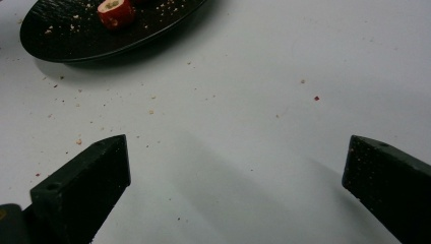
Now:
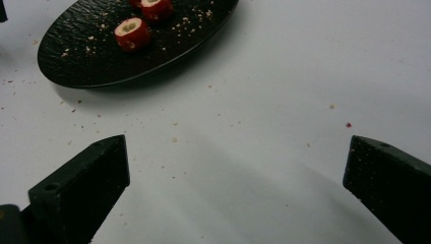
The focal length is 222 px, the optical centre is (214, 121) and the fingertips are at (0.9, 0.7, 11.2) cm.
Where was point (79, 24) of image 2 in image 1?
[65, 3]
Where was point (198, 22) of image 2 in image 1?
[182, 2]
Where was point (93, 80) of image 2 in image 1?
[74, 55]
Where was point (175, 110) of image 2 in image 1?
[154, 85]
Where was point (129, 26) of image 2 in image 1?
[112, 4]
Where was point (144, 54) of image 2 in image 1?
[127, 32]
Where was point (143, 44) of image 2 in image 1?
[127, 22]
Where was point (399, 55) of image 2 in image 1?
[371, 35]
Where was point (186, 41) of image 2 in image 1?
[168, 19]
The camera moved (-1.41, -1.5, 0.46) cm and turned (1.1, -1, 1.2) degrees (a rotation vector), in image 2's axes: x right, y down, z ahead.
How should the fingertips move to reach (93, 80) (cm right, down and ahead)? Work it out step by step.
Match in image 1: (74, 55)
Lens distortion: small
With the camera's turn undone = (74, 55) rotated by (-1.1, 1, -1.2) degrees = (79, 63)
Shift in y = 63 - 80 = -17 px
Pixels from centre = 63 - 121 = -58 px
Depth = (focal length * move down - pixels from centre * move ahead) / shift = (222 * (-1.5) - (-58) * 0.46) / (-17) = (-333 - (-26.68)) / (-17) = -306.32 / (-17) = 18.0 cm
Right of the camera: about -10.0 cm
Down from the camera: about -3.3 cm
From the fingertips = (right, down, depth) - fingertips = (-10.0, -3.3, 18.0) - (0.9, 0.7, 11.2) = (-10.9, -4.0, 6.8) cm
Between the fingers? no
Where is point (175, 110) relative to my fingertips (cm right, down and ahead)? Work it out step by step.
Match in image 1: (154, 85)
Lens distortion: small
With the camera's turn undone = (154, 85) rotated by (-1.1, 1, -1.2) degrees = (158, 91)
Shift in y = 91 - 110 = -19 px
Pixels from centre = 91 - 121 = -30 px
Depth = (focal length * move down - pixels from centre * move ahead) / shift = (222 * (-1.5) - (-30) * 0.46) / (-19) = (-333 - (-13.8)) / (-19) = -319.2 / (-19) = 16.8 cm
Right of the camera = (x - centre x) * depth / focal length = (175 - 214) * 16.8 / 222 = -3.0 cm
Down from the camera = (y - centre y) * depth / focal length = (110 - 121) * 16.8 / 222 = -0.8 cm
From the fingertips = (right, down, depth) - fingertips = (-3.0, -0.8, 16.8) - (0.9, 0.7, 11.2) = (-3.9, -1.5, 5.6) cm
Between the fingers? no
